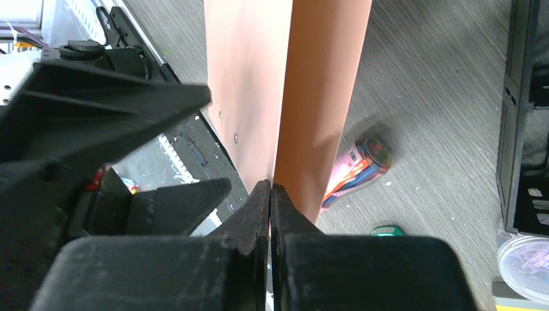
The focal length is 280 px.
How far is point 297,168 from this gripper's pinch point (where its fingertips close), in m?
0.022

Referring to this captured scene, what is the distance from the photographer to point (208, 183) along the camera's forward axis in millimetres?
227

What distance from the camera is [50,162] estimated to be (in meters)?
0.104

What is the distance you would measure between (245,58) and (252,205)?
11.1 centimetres

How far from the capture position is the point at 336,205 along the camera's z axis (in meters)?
0.360

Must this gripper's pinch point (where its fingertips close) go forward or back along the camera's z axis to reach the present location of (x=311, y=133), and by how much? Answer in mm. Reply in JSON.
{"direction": "back", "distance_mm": 20}

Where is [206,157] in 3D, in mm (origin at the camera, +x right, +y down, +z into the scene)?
(-118, 1, 472)

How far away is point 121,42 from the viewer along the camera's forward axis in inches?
18.57

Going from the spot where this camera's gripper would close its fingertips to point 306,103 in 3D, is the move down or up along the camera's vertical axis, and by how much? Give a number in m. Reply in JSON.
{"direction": "up", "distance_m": 0.040}

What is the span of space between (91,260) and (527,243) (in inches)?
11.17

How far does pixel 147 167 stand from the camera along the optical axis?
58.5 cm

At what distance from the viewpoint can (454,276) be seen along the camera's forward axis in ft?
0.102

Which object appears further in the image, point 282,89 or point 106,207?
point 106,207

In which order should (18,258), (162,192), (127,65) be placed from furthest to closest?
(127,65) → (162,192) → (18,258)

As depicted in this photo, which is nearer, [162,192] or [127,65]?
[162,192]

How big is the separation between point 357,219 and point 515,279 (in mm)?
156

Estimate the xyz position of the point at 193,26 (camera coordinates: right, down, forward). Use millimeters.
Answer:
(-115, -181, 387)

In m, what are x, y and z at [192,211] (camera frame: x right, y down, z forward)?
(-0.063, 0.042, 0.211)

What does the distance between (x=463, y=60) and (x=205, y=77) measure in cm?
31.7

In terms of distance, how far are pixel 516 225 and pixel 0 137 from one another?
28.1cm

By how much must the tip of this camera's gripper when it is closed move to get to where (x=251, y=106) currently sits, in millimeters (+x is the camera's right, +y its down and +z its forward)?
(-12, -48, 24)

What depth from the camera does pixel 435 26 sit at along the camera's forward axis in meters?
0.239

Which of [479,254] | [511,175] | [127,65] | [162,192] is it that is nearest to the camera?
[511,175]

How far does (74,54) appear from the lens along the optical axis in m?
0.355

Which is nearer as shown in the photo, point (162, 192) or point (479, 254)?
point (162, 192)

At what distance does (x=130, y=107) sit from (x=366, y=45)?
22.8 cm

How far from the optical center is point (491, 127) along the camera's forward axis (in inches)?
9.55
